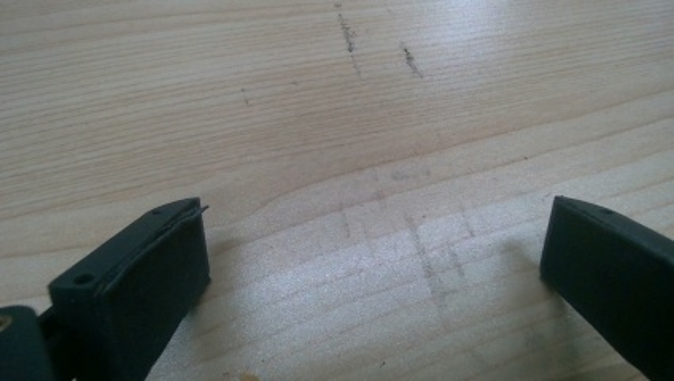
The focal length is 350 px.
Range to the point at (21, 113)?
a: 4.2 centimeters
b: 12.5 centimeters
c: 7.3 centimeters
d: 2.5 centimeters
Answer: b
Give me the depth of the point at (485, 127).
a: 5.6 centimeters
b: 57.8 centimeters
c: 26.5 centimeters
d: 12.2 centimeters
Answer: d
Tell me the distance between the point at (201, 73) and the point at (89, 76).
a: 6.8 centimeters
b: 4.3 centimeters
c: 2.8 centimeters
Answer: b
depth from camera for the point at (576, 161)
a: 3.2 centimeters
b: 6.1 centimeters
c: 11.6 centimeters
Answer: c
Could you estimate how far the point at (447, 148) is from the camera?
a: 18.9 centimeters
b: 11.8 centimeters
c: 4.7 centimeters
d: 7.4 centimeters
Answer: b
